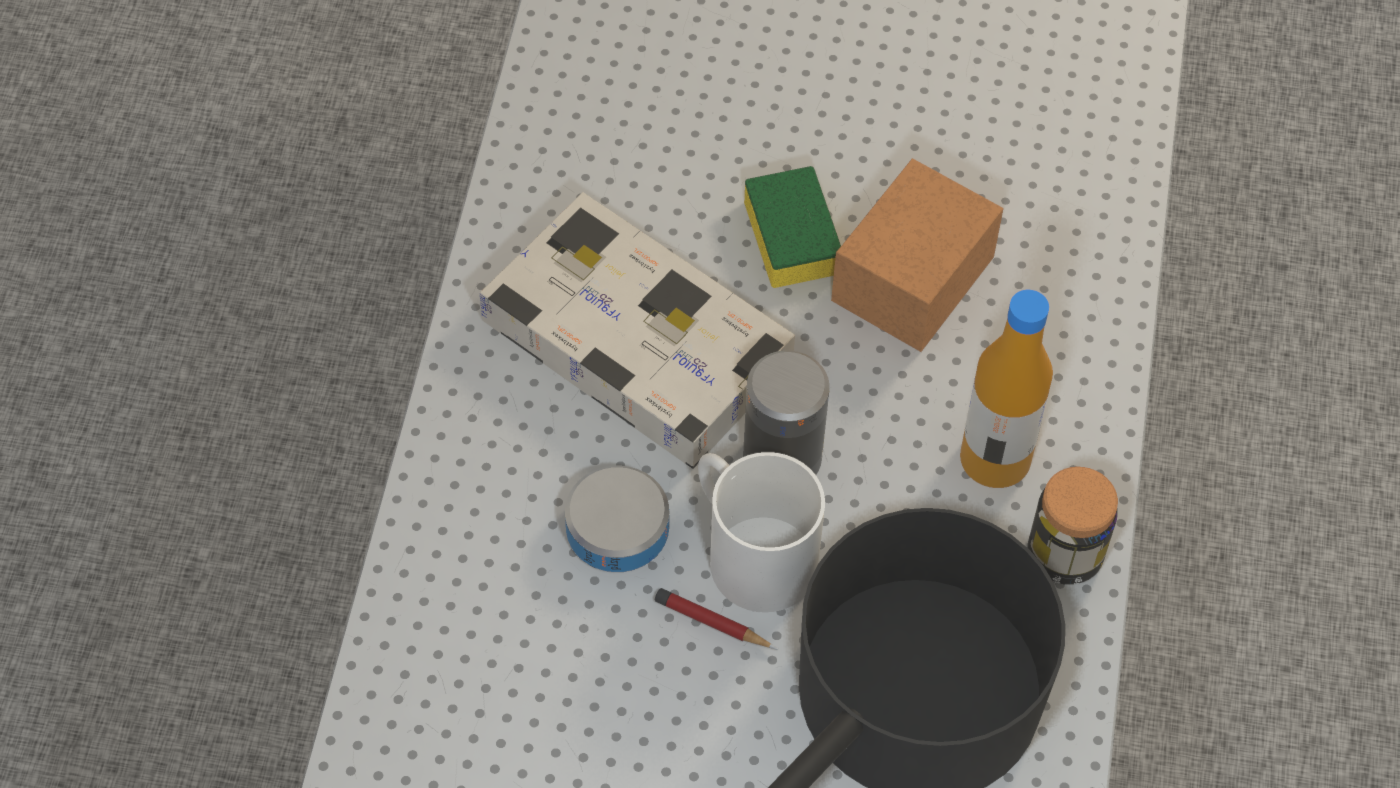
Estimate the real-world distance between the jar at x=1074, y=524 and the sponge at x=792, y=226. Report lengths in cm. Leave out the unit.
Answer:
39
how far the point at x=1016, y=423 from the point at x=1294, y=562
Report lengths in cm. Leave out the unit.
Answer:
100
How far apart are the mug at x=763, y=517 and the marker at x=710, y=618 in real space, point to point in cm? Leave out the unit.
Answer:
11
